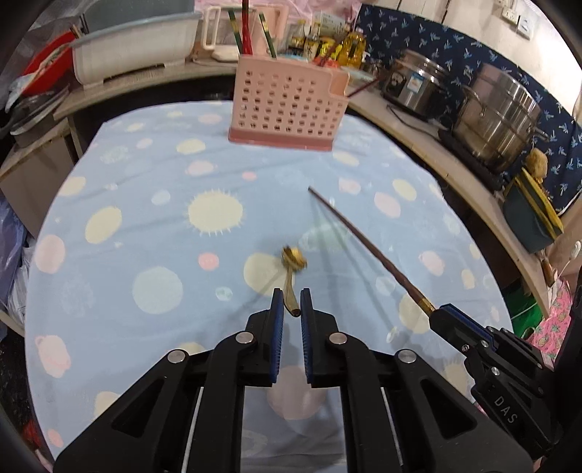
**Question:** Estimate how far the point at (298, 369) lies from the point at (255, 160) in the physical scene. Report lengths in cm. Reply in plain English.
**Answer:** The real-world distance between the point at (255, 160) and the point at (298, 369) is approximately 26.9 centimeters.

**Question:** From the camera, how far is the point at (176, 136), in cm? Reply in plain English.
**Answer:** Seen from the camera, the point at (176, 136) lies at a depth of 31.3 centimeters.

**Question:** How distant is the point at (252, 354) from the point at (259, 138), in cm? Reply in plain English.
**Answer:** A straight line from the point at (259, 138) to the point at (252, 354) would be 33.3 centimeters long.

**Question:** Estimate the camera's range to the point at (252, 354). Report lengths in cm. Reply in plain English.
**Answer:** The point at (252, 354) sits 7.2 centimeters from the camera.

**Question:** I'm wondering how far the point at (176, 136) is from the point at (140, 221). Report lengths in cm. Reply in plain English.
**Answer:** From the point at (140, 221) to the point at (176, 136) it is 19.1 centimeters.

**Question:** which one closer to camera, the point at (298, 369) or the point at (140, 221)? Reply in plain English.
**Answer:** Of the point at (298, 369) and the point at (140, 221), the lower depth value goes to the point at (298, 369).

